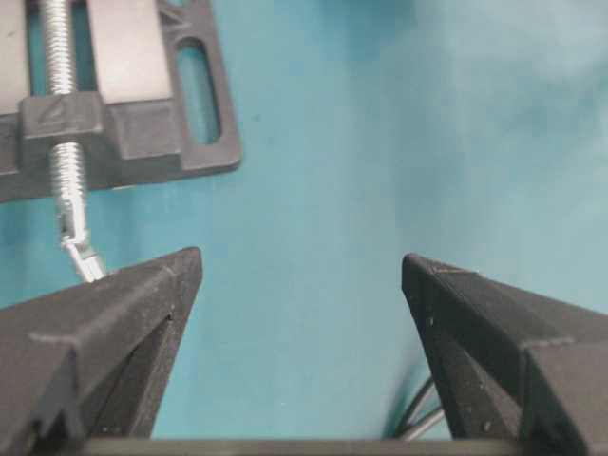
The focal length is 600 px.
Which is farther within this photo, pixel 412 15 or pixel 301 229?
pixel 412 15

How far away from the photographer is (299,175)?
0.327 meters

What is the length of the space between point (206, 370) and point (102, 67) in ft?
0.510

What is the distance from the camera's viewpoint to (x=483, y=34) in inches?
15.20

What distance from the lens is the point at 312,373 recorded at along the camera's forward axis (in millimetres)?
291

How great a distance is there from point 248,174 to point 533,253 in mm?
164

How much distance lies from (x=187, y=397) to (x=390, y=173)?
16.1cm

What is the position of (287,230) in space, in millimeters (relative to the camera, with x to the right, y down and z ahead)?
(-3, 3, 314)

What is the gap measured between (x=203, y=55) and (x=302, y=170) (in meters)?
0.087

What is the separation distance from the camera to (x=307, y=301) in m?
0.303

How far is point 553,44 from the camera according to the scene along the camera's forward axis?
1.293 feet

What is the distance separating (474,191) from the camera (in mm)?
343

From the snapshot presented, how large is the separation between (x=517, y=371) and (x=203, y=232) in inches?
8.78

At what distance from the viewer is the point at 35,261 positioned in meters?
0.285

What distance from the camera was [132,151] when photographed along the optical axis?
0.938 ft

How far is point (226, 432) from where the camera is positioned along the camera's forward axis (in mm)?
274

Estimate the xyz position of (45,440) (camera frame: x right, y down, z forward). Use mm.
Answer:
(-35, 30, 84)

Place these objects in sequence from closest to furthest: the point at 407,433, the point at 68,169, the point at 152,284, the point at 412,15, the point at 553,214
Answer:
the point at 152,284 < the point at 68,169 < the point at 407,433 < the point at 553,214 < the point at 412,15

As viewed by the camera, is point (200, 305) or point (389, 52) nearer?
point (200, 305)

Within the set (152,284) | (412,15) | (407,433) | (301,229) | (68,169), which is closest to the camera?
(152,284)

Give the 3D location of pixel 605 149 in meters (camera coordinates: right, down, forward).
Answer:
(0.192, -0.046, 0.371)

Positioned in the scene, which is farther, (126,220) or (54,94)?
(126,220)

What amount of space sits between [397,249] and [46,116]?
7.22 inches
